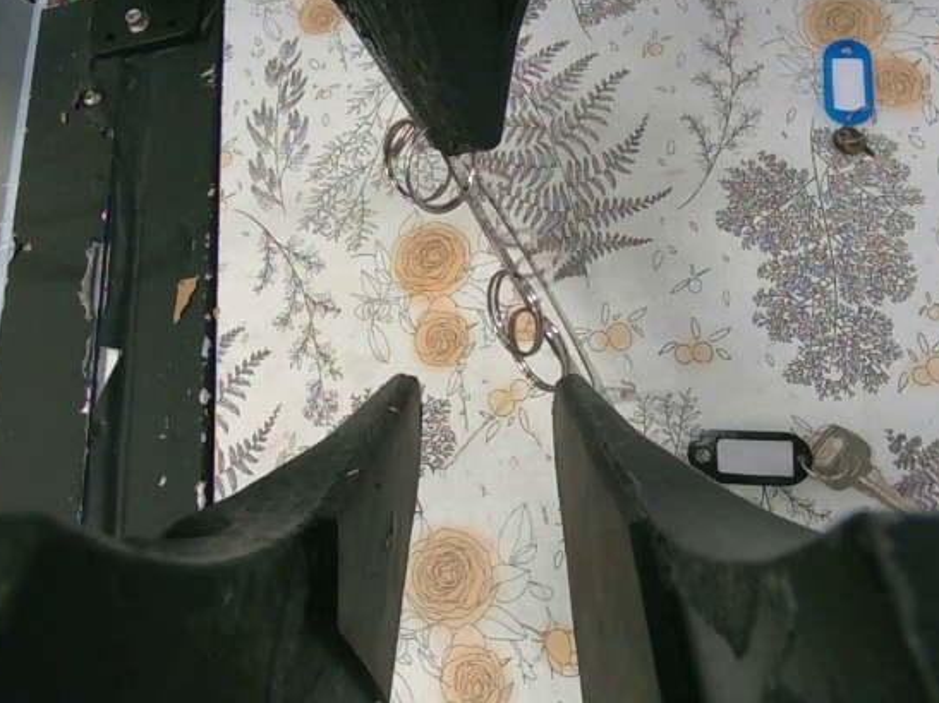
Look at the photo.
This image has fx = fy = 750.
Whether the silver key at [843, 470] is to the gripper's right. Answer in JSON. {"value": true}
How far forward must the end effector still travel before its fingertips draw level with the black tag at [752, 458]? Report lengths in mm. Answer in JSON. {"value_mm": 64}
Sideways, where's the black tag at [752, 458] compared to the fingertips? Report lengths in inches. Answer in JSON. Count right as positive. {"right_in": 4.3}
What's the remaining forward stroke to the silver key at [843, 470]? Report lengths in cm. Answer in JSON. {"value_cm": 5.8}
